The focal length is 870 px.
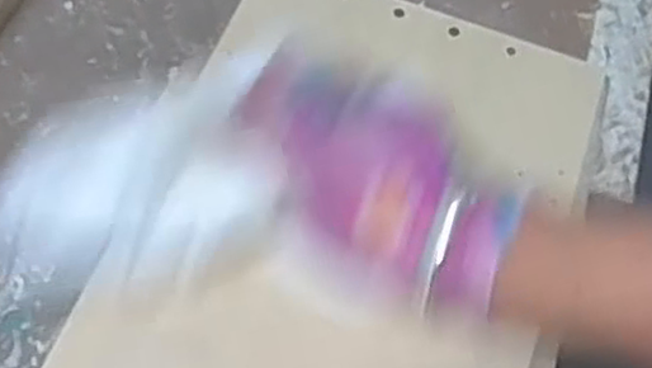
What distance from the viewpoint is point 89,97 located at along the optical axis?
0.457 m

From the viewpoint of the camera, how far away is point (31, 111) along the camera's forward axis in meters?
0.446

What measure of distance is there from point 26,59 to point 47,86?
23 millimetres

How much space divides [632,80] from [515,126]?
102 millimetres

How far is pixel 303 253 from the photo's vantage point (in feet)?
1.208

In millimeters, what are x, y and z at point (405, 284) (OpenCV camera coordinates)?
(32, 41, 359)

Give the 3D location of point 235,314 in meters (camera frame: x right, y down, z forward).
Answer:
(-0.039, 0.055, 0.368)

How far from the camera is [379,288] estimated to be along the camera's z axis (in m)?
0.362

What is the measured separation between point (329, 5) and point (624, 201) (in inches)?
7.43

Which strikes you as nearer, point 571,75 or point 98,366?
point 98,366

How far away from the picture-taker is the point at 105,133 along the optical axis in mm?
375

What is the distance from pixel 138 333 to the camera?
0.361m

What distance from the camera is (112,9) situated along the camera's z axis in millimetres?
482

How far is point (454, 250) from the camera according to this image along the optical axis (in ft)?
1.164

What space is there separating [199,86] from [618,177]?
23.4cm

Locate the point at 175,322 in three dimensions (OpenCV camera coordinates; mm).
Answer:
(-63, 58, 364)

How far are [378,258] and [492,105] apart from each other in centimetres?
13.5

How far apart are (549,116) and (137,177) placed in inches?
8.53

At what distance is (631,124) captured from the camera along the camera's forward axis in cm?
49.4

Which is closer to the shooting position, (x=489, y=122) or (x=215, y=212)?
(x=215, y=212)

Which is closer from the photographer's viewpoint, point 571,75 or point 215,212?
point 215,212
